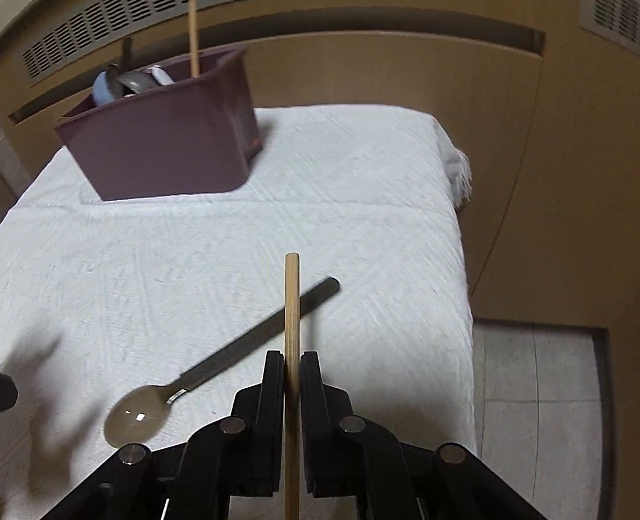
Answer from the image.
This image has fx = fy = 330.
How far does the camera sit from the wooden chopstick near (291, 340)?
Roughly 13.1 cm.
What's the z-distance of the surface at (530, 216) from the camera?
Roughly 40.0 cm.
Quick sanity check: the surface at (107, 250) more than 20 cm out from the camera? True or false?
True.
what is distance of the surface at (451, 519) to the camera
Roughly 5.0 cm.
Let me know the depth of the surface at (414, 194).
Roughly 23.9 cm.
